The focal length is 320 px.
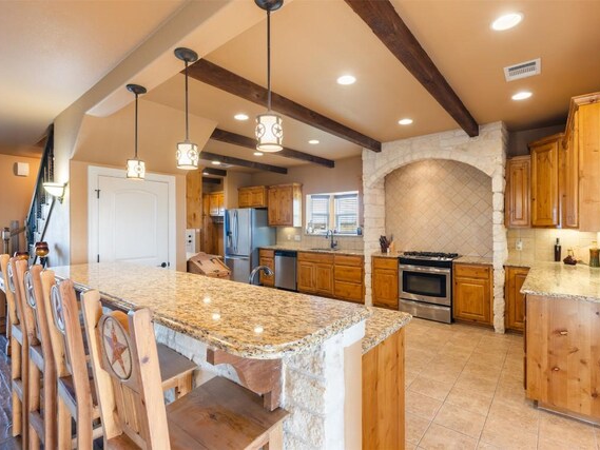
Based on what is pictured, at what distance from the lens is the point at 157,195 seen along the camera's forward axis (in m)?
4.27

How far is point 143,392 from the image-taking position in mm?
869

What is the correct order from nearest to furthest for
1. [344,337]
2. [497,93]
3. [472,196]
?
[344,337] → [497,93] → [472,196]

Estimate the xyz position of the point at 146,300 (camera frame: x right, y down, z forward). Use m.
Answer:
(-0.69, 0.34, 1.49)

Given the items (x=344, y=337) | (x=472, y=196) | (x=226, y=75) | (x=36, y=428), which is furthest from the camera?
(x=472, y=196)

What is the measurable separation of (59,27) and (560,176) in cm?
467

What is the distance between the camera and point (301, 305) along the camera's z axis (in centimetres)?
136

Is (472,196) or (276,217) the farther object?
(276,217)

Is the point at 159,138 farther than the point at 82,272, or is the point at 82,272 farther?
the point at 159,138

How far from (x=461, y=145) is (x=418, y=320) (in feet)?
8.31

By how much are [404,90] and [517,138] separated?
8.12ft

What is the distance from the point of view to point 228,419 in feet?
3.73

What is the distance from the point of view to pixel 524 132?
438cm

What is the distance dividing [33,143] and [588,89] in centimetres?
720

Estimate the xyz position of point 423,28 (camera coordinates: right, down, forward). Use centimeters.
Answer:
(82, -130, 211)

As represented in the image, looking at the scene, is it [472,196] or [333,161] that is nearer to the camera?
[472,196]

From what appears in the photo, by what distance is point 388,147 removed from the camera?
16.4 feet

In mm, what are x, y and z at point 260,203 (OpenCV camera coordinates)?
(-865, -470, 7262)

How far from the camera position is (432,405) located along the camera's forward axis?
100 inches

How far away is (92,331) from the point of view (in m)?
1.02

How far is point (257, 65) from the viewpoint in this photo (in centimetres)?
255

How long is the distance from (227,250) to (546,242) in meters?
5.85

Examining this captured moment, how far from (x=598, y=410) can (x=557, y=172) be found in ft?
8.21
